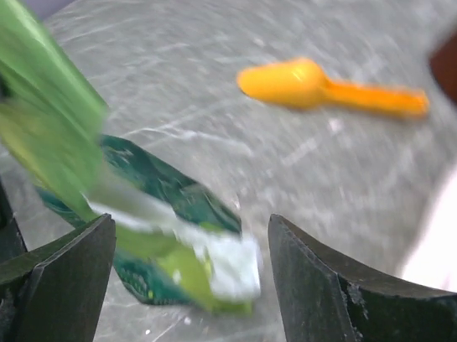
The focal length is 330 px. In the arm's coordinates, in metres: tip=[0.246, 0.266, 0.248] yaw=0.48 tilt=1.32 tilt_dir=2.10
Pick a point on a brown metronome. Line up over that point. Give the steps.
Brown metronome: pixel (446, 62)
Spot straight below the gripper: (241, 291)
Error right in the picture: about 0.261 m
Error up in the picture: about 0.252 m
Picture right, in the arm's axes = (cos(yaw), sin(yaw)) = (cos(0.48), sin(0.48)) = (0.887, 0.462)
Picture up, in the arm's axes = (-sin(yaw), cos(yaw)) = (-0.462, 0.887)
Move = error right * picture right + error up * picture up = 0.261 * (0.887, 0.462) + 0.252 * (-0.462, 0.887) = (0.115, 0.344) m
Goal = tip + move = (0.246, 0.266) + (0.115, 0.344) = (0.361, 0.610) m
Distance to move = sqrt(0.115^2 + 0.344^2) = 0.363 m
Already lined up (within 0.02 m)? 0.363 >= 0.02, so no
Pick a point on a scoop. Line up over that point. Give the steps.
Scoop: pixel (298, 84)
Spot straight below the gripper: (241, 291)
Error right in the picture: about 0.086 m
Error up in the picture: about 0.241 m
Picture right, in the arm's axes = (cos(yaw), sin(yaw)) = (cos(0.48), sin(0.48)) = (0.887, 0.462)
Picture up, in the arm's axes = (-sin(yaw), cos(yaw)) = (-0.462, 0.887)
Move = error right * picture right + error up * picture up = 0.086 * (0.887, 0.462) + 0.241 * (-0.462, 0.887) = (-0.035, 0.253) m
Goal = tip + move = (0.246, 0.266) + (-0.035, 0.253) = (0.211, 0.519) m
Distance to move = sqrt((-0.035)^2 + 0.253^2) = 0.255 m
Already lined up (within 0.02 m)? 0.255 >= 0.02, so no
